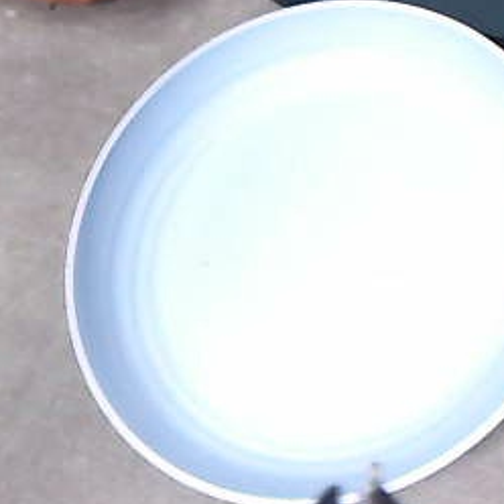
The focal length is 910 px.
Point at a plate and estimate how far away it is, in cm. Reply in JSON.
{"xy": [328, 234], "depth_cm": 36.4}
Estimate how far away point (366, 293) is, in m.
0.35
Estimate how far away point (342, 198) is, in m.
0.37
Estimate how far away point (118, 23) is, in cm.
42.0
